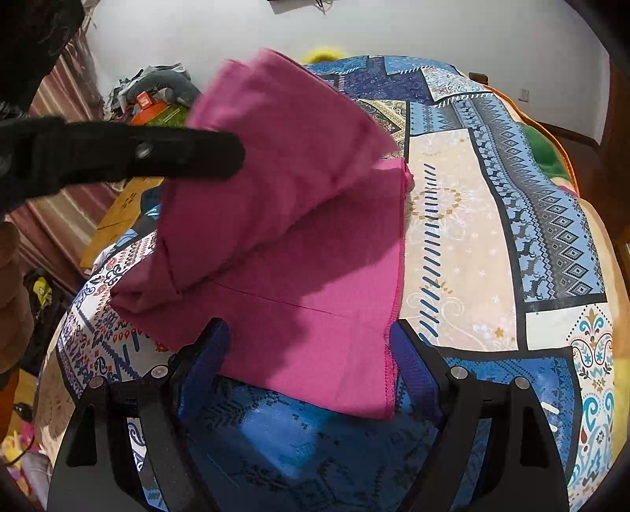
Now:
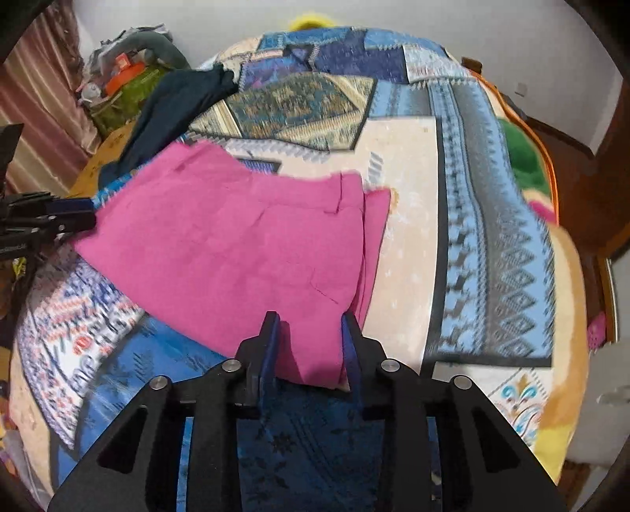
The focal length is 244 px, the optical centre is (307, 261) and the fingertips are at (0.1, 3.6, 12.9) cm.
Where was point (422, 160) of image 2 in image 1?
[467, 164]
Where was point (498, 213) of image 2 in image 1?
[538, 195]
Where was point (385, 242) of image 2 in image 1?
[458, 229]
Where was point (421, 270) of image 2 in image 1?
[495, 244]
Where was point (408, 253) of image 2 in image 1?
[480, 234]
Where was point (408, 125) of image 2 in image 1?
[446, 138]
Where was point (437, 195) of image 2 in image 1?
[488, 189]
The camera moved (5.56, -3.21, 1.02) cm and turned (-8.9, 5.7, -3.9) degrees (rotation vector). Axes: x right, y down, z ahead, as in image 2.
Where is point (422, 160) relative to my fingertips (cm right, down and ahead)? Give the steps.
Same point in image 1: (467, 164)
Lens distortion: too large to triangulate
Depth by eye ≈ 20.8 cm
Right of the camera ≈ 11.4 cm
Down from the camera ≈ -10.1 cm
Offset = (right, down, depth) - fingertips = (11.4, -10.1, 20.8) - (0.1, 3.6, 12.9) = (11.3, -13.7, 7.9) cm
Is that point where the fingertips would close? no
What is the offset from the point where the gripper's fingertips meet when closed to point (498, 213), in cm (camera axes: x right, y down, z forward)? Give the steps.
Same point in image 1: (538, 195)
Lens distortion: too large to triangulate
Depth by eye ≈ 13.5 cm
Right of the camera ≈ 14.0 cm
Down from the camera ≈ -3.5 cm
Offset = (right, down, depth) - fingertips = (14.0, -3.5, 13.5) - (0.1, 3.6, 12.9) = (13.9, -7.1, 0.6) cm
Is that point where the fingertips would close? no
